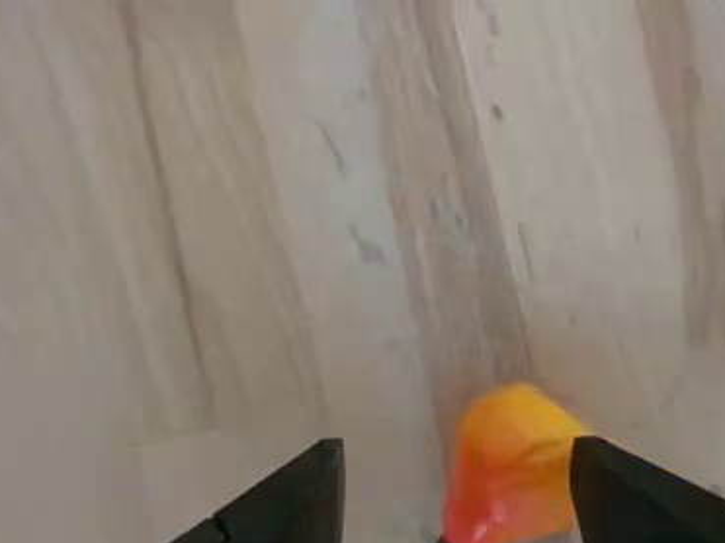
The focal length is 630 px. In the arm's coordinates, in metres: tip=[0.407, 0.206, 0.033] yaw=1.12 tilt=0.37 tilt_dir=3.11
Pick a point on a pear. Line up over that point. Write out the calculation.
Pear: pixel (511, 469)
Spot straight below the gripper: (461, 446)
Gap right in the image ≈ 0.010 m
Gap up in the image ≈ -0.004 m
Image right, in the arm's axes = (cos(yaw), sin(yaw)) = (cos(1.12), sin(1.12)) = (0.436, 0.900)
Image up, in the arm's axes = (-sin(yaw), cos(yaw)) = (-0.900, 0.436)
Move = gap right × image right + gap up × image up = 0.010 × (0.436, 0.900) + (-0.004) × (-0.900, 0.436) = (0.008, 0.007) m
Goal = tip + move = (0.407, 0.206) + (0.008, 0.007) = (0.415, 0.213) m
Length of the move = √(0.008² + 0.007²) = 0.011 m
Lined up already (within 0.02 m)? 0.011 < 0.02, so yes
